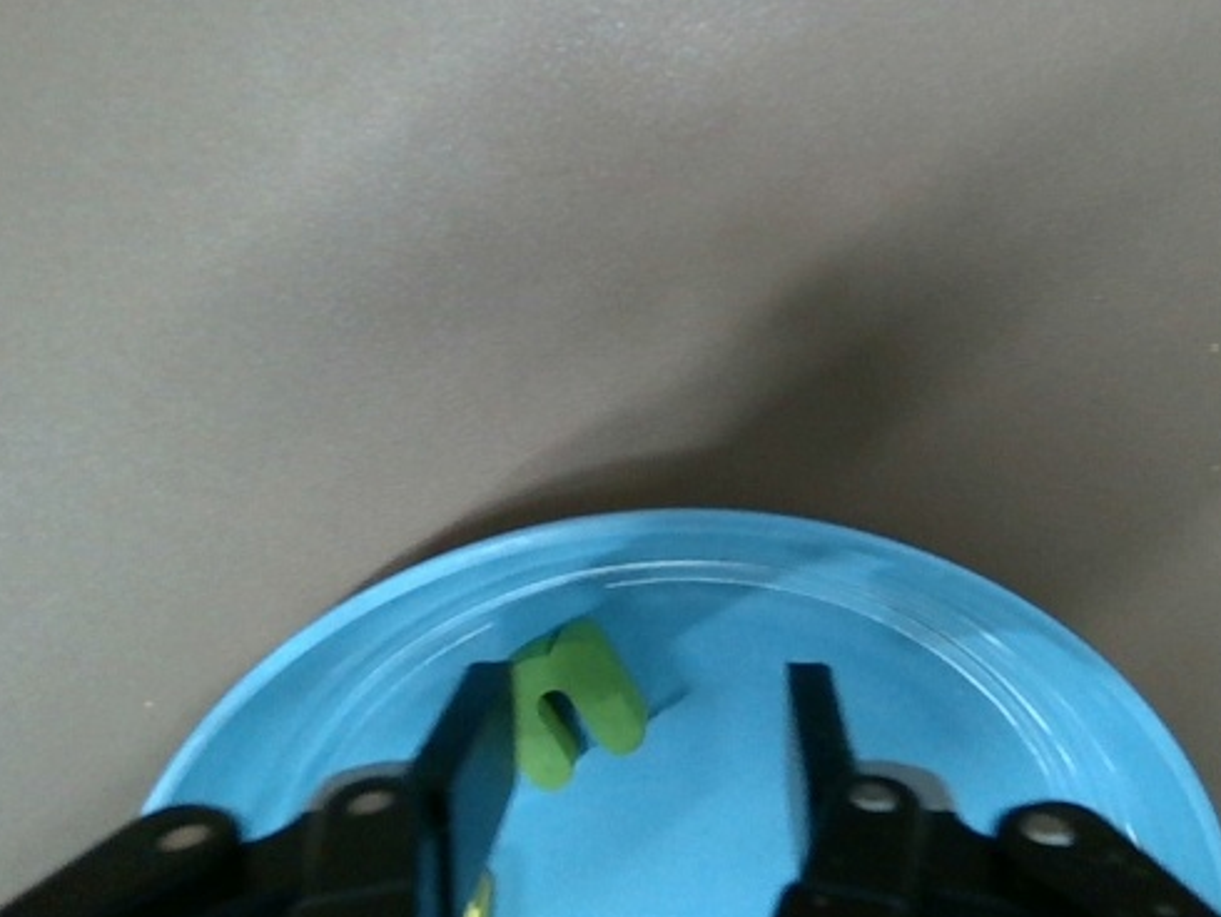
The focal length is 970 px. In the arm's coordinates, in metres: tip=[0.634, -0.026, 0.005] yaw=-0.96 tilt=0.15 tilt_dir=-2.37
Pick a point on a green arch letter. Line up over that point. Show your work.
Green arch letter: at (604, 698)
Going straight down, the gripper lands at: (648, 693)
Offset right in the image ~ -0.007 m
Offset up in the image ~ 0.000 m
Image right, in the arm's axes = (cos(yaw), sin(yaw)) = (cos(-0.96), sin(-0.96)) = (0.574, -0.819)
Image up, in the arm's axes = (-sin(yaw), cos(yaw)) = (0.819, 0.574)
Move = offset right * image right + offset up * image up = -0.007 * (0.574, -0.819) + 0.000 * (0.819, 0.574) = (-0.004, 0.006) m
New position = tip + move = (0.634, -0.026) + (-0.004, 0.006) = (0.630, -0.020) m
Distance to move = sqrt((-0.004)**2 + 0.006**2) = 0.007 m
Lined up before moving (within 0.02 m)? 0.007 < 0.02, so yes
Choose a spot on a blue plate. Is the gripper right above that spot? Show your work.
Blue plate: at (1025, 686)
Going straight down, the gripper lands at: (648, 693)
Offset right in the image ~ 0.065 m
Offset up in the image ~ 0.002 m
Image right, in the arm's axes = (cos(yaw), sin(yaw)) = (cos(-0.96), sin(-0.96)) = (0.574, -0.819)
Image up, in the arm's axes = (-sin(yaw), cos(yaw)) = (0.819, 0.574)
Move = offset right * image right + offset up * image up = 0.065 * (0.574, -0.819) + 0.002 * (0.819, 0.574) = (0.039, -0.052) m
New position = tip + move = (0.634, -0.026) + (0.039, -0.052) = (0.673, -0.078) m
Distance to move = sqrt(0.039**2 + (-0.052)**2) = 0.065 m
Lined up (within 0.02 m)? 0.065 >= 0.02, so no
